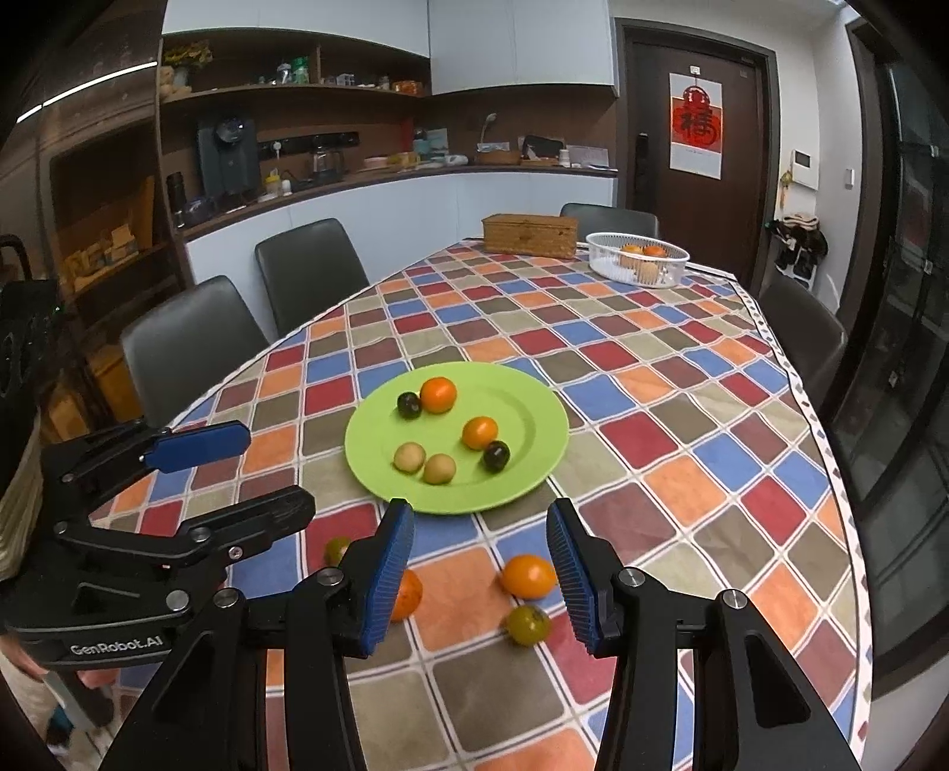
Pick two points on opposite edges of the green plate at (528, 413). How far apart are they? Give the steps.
Actual size ≈ 21.4 cm
Opposite edges: (345, 437), (567, 437)
Size in pixels = 567 - 345 = 222 px
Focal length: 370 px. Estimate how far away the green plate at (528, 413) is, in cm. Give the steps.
Depth = focal length * actual size / size in pixels = 370 * 21.4 / 222 = 35.7 cm
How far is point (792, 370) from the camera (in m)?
0.440
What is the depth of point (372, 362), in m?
0.496
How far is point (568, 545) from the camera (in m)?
0.096
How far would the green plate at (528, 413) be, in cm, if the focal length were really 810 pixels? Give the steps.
Depth = focal length * actual size / size in pixels = 810 * 21.4 / 222 = 78.1 cm
